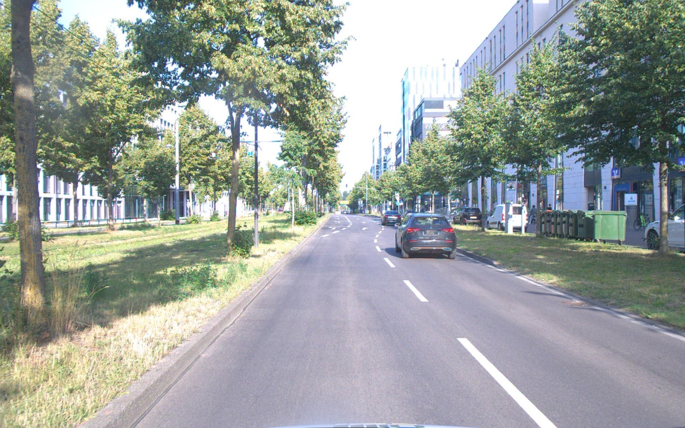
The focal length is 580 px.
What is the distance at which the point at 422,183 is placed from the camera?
180 ft

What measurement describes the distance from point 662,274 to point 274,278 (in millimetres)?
8712

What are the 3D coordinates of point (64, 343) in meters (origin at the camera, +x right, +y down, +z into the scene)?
(-2.68, 1.20, 5.45)

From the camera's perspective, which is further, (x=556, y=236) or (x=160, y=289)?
(x=556, y=236)

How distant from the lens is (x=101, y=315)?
7329 mm

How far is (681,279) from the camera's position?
12.0 meters

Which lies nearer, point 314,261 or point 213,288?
point 213,288

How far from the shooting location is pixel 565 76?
1678 centimetres

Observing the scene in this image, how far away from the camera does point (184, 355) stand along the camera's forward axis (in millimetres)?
5604

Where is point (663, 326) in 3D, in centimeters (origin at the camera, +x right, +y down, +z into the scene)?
(446, 156, 816)

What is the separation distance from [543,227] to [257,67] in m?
20.6

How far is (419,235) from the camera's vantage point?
17.9 meters

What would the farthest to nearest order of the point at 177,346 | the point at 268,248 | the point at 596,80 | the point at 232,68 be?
the point at 268,248 → the point at 596,80 → the point at 232,68 → the point at 177,346

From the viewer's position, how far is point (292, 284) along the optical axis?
11837 millimetres

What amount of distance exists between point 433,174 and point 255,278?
34401 millimetres

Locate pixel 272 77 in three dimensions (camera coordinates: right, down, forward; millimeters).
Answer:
(-1872, -3147, 14270)

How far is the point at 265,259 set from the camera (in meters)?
14.9

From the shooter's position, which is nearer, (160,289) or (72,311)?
(72,311)

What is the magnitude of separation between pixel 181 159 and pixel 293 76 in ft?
135

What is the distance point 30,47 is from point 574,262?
44.8 ft

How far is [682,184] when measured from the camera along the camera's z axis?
37039 millimetres

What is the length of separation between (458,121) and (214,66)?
24396 millimetres

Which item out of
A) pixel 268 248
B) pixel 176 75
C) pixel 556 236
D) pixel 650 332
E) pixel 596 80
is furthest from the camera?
pixel 556 236
